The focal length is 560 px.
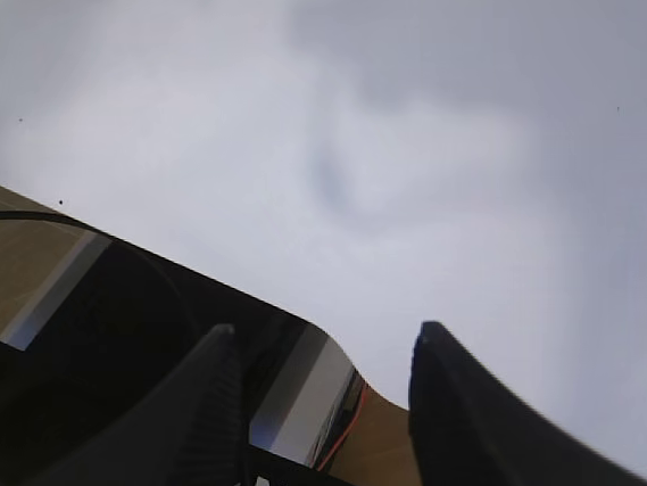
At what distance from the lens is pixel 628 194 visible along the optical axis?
0.261 m

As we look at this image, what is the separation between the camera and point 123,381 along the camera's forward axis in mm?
529

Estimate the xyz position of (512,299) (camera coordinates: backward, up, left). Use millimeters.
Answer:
(-286, -29, -96)

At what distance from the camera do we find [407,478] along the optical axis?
3.989 feet

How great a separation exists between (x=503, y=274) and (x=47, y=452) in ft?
1.246

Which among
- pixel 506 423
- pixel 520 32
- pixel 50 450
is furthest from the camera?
pixel 50 450

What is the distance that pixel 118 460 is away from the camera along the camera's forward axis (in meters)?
0.072

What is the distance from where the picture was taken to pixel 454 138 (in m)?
0.268

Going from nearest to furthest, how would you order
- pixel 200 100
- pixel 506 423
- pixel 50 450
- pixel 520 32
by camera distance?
pixel 506 423 → pixel 520 32 → pixel 200 100 → pixel 50 450

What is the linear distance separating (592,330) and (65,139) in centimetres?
29.4

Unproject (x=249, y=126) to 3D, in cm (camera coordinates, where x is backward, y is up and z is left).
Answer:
(-28.4, 5.9, 3.8)

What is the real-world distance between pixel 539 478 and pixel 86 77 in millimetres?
293

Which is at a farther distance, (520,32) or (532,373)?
(532,373)

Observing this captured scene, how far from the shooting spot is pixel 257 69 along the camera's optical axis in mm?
275

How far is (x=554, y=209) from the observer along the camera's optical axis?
0.269 m

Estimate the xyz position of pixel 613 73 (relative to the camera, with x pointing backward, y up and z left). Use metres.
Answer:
(-0.247, 0.076, -0.129)

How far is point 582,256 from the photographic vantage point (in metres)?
0.273

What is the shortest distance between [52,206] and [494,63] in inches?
9.75

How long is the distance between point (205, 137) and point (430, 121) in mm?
116

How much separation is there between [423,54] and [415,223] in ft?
0.270

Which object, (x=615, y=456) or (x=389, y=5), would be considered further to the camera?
(x=615, y=456)

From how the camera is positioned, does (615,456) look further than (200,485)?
Yes

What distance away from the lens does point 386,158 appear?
27.6cm
